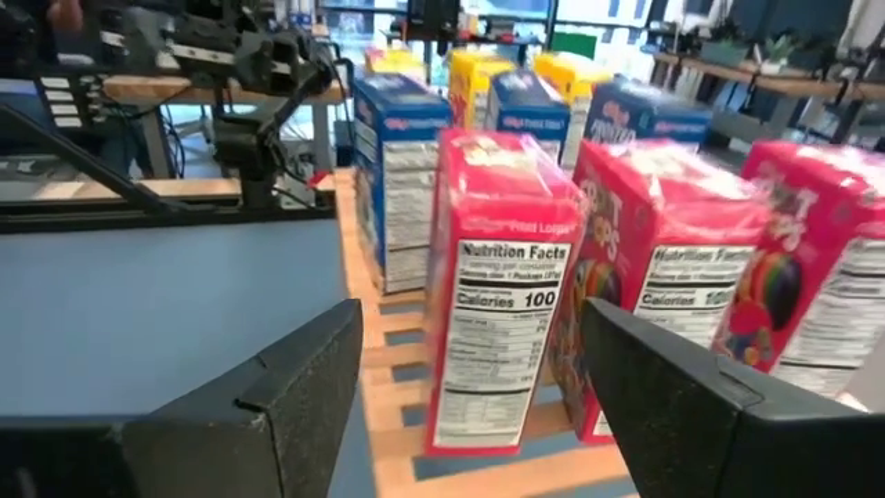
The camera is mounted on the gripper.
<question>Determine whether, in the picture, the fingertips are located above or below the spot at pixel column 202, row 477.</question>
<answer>above</answer>
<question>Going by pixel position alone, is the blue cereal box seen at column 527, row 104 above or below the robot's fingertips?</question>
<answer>above</answer>
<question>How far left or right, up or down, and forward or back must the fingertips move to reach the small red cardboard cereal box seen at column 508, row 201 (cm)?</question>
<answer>right by 1.3 centimeters, up by 1.7 centimeters, forward by 5.1 centimeters</answer>
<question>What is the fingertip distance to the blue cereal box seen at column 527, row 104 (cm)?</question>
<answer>17.5 centimeters</answer>
